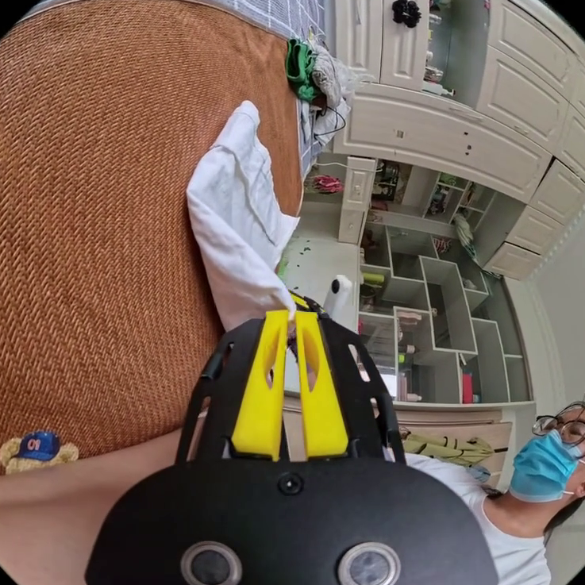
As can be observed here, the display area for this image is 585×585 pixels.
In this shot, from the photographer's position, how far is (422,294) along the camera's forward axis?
249.7cm

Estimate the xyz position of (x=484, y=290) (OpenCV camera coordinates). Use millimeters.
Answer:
(2674, -85, 2420)

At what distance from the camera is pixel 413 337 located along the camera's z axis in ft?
7.652

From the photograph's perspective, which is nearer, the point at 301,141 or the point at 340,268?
the point at 301,141

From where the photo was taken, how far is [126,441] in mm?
179

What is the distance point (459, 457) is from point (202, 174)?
99.36 inches

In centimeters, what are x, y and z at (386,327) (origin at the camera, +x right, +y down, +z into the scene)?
(103.7, 36.8, 229.0)

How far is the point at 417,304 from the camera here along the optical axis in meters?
2.553

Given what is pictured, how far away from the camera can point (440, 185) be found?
2.400 m

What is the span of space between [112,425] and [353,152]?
7.488 ft

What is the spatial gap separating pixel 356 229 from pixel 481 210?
6.527 ft

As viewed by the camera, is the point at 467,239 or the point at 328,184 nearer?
the point at 328,184

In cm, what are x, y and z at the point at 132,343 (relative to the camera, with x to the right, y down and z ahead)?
(-17.5, 5.1, 20.1)

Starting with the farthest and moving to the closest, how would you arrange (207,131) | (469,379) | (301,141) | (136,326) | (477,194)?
(477,194), (469,379), (301,141), (207,131), (136,326)

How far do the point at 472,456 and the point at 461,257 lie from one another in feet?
8.989

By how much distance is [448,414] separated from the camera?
5.571 ft

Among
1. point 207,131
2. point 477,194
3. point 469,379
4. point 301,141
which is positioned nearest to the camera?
point 207,131

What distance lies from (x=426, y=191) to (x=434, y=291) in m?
1.457

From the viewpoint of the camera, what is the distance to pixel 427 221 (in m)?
2.856

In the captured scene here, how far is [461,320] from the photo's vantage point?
92.38 inches

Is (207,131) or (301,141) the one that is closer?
(207,131)

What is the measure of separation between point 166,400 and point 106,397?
0.353 feet

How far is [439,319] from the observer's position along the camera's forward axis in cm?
272.4
